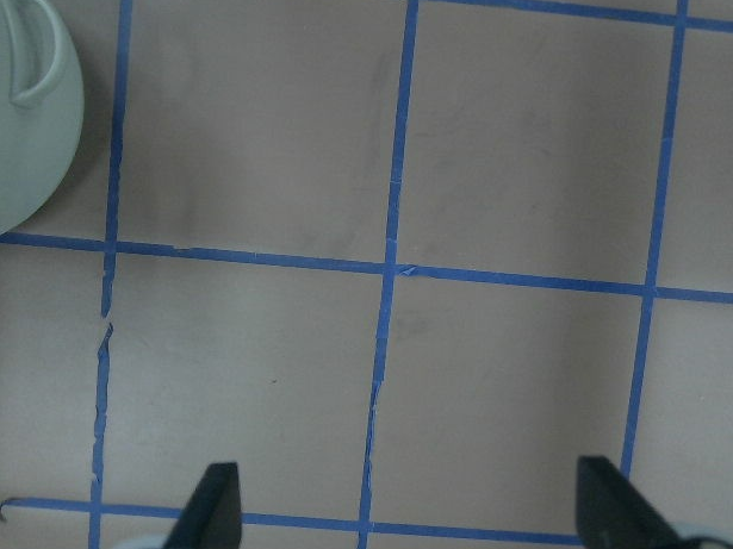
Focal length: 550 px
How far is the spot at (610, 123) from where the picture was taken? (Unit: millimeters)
approximately 484 mm

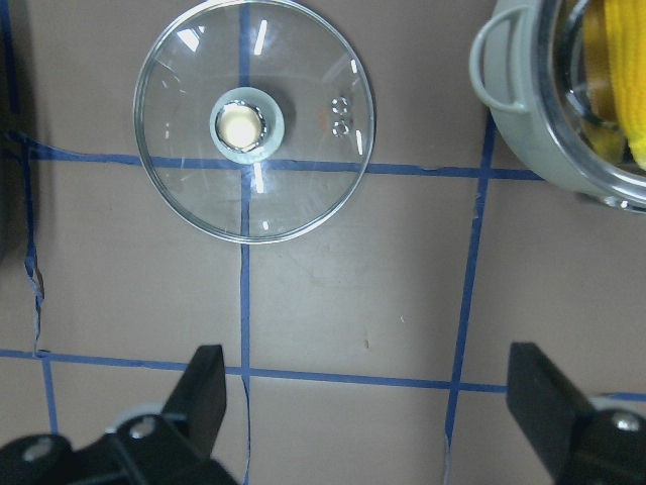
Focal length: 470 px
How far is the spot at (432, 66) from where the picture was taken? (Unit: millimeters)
approximately 451 mm

